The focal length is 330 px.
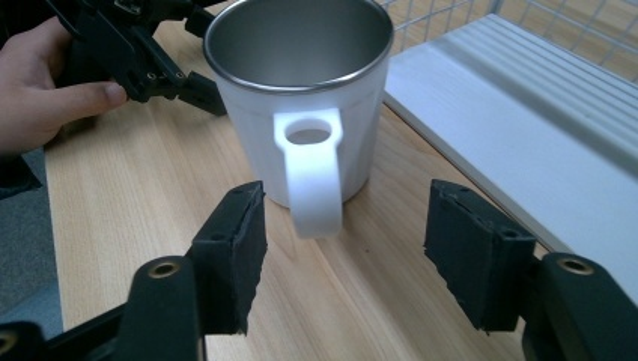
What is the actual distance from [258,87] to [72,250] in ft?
0.551

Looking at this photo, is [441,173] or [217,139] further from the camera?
[217,139]

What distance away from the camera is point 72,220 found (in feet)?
0.698

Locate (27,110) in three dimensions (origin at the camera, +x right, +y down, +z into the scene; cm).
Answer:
(-19.8, -4.7, 22.1)

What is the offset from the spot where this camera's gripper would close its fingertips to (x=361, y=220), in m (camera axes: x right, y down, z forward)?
(0.018, 0.018, 0.091)

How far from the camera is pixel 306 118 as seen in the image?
0.132 m

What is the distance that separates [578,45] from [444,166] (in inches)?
7.54

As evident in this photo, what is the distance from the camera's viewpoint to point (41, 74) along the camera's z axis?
9.17 inches

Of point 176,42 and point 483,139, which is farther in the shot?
point 176,42

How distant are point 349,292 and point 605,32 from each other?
1.130 feet

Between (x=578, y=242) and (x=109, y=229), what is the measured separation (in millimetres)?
275

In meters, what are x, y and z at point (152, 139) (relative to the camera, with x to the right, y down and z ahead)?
(-0.128, -0.032, 0.253)

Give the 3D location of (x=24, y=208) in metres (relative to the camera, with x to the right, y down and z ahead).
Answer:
(-0.884, 0.085, 0.977)

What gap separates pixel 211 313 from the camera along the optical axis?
0.234ft

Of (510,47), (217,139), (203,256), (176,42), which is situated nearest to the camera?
(203,256)

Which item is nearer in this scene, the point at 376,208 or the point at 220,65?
the point at 220,65

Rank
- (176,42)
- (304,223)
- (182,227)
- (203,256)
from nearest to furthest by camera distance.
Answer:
(203,256), (304,223), (182,227), (176,42)

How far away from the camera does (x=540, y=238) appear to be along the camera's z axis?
185 mm

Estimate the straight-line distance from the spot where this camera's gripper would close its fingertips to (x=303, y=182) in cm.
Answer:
1.8

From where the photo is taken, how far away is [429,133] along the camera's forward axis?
0.754 ft

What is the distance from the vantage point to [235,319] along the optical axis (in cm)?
7.1

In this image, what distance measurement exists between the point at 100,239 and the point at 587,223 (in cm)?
28.7

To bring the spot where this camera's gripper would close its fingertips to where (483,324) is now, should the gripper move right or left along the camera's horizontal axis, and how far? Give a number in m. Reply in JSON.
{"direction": "right", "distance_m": 0.030}

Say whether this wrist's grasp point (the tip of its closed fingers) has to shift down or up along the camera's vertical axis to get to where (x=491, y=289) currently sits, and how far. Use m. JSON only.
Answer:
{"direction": "down", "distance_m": 0.018}

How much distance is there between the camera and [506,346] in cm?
16.0

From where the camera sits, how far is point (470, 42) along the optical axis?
0.281 meters

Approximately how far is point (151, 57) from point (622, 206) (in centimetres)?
30.2
